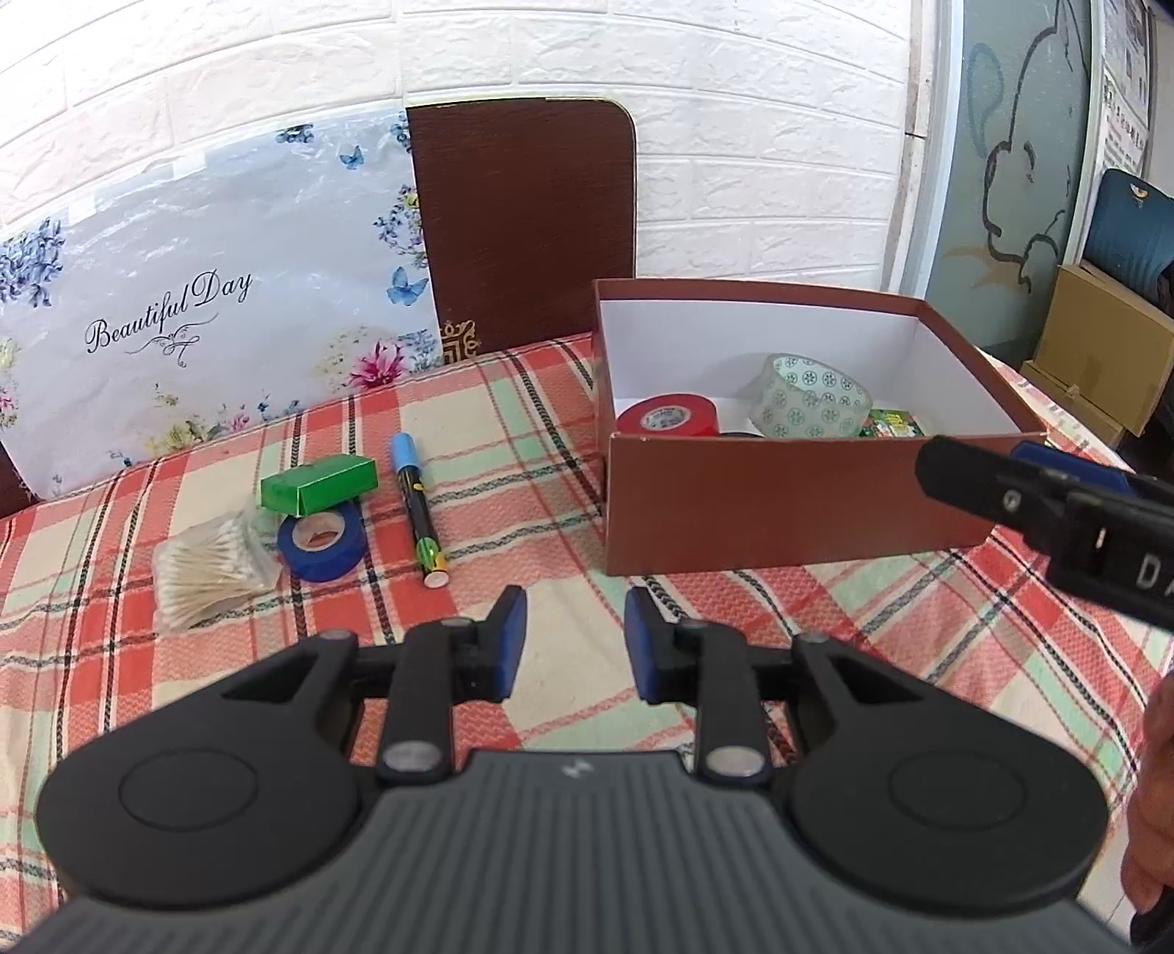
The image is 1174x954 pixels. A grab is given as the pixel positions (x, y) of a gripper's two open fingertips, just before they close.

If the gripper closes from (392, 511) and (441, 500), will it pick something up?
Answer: Yes

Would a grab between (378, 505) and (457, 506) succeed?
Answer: No

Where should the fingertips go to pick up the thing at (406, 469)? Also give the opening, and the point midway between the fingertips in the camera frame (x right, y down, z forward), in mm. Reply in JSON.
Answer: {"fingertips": [[391, 510], [440, 497]], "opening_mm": 33, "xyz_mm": [-99, 20, 341]}

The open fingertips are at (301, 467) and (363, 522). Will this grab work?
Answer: Yes

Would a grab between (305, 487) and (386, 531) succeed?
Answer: No

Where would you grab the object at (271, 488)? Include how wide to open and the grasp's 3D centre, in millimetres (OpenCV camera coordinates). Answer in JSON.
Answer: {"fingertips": [[291, 542], [381, 466]], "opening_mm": 81, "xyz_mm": [-148, 19, 325]}

